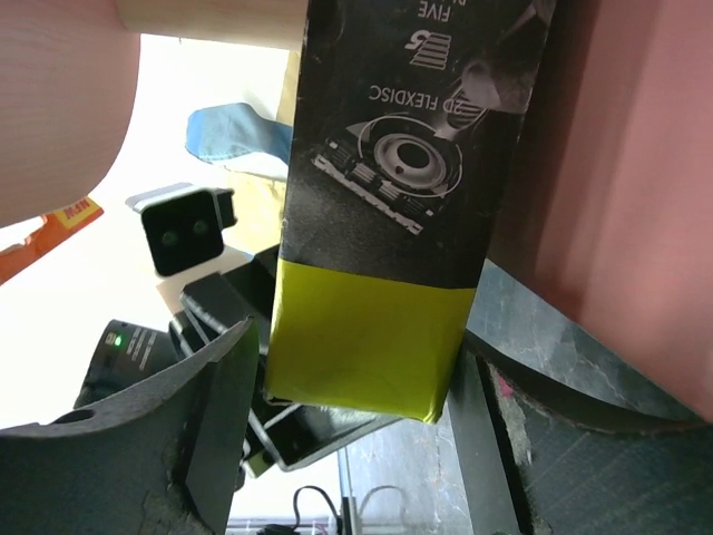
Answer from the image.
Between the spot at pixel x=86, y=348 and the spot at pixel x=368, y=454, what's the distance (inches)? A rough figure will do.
23 in or so.
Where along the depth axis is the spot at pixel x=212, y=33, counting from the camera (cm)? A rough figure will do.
20 cm.
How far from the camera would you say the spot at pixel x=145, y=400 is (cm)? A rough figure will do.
8 cm.
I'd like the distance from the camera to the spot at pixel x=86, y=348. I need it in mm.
Around 810 mm.
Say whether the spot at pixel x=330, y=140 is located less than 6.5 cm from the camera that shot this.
nope
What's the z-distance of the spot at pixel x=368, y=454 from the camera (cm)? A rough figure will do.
53 cm.
